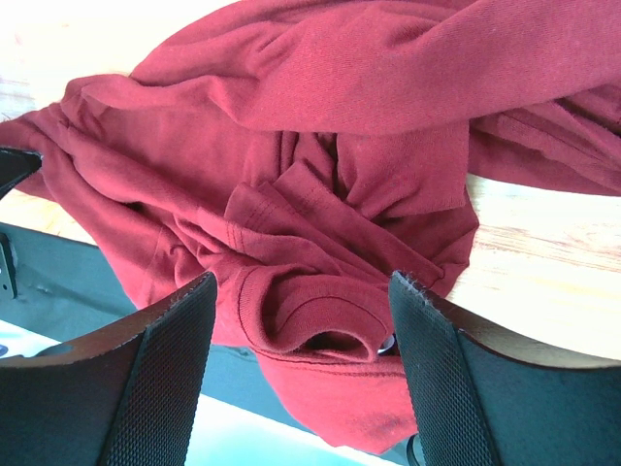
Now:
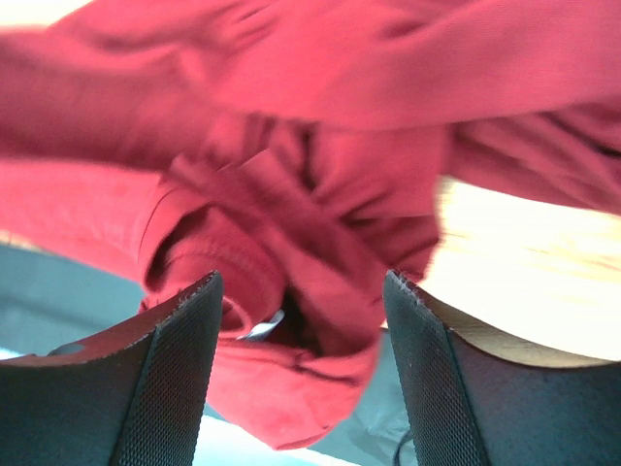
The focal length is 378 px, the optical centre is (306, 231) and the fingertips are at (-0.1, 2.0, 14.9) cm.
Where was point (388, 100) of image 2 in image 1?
[400, 104]
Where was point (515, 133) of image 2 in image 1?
[532, 124]
